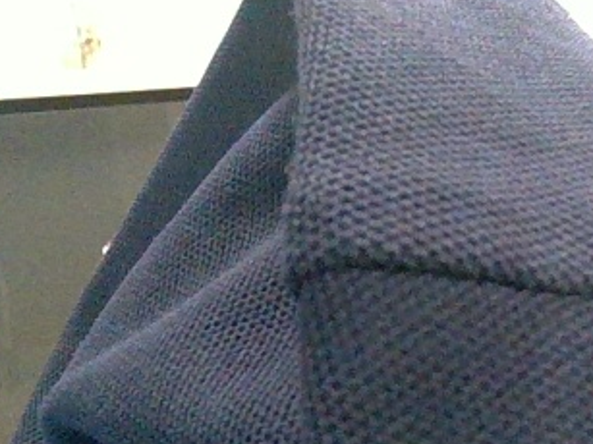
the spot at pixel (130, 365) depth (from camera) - 0.081 m
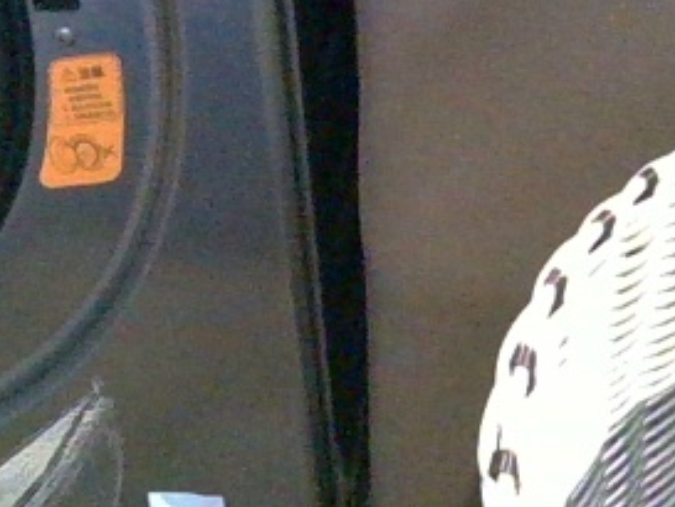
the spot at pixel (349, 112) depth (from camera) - 0.457 m
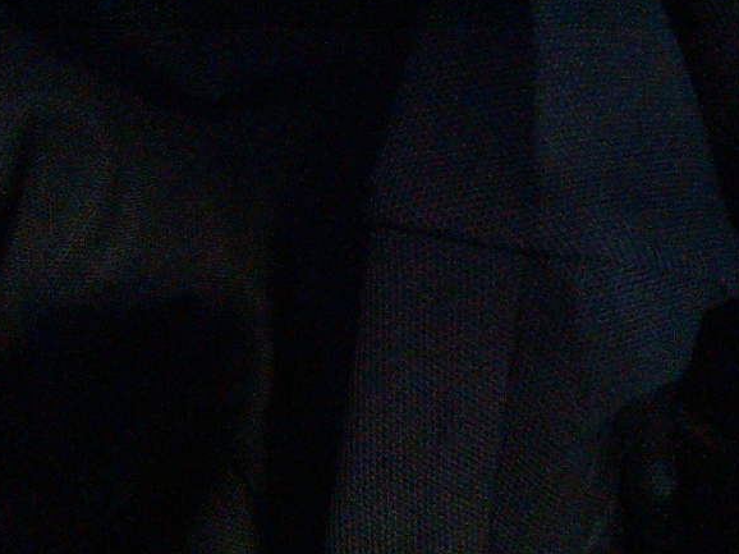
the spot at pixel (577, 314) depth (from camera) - 0.063 m
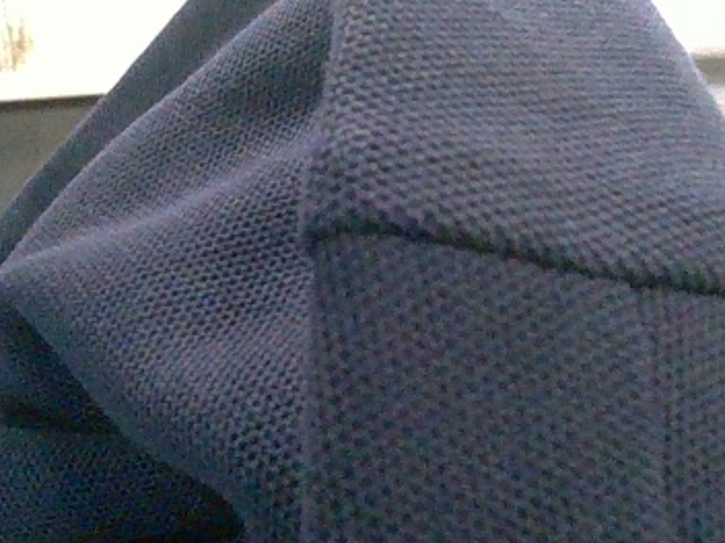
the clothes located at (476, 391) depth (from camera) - 0.059 m
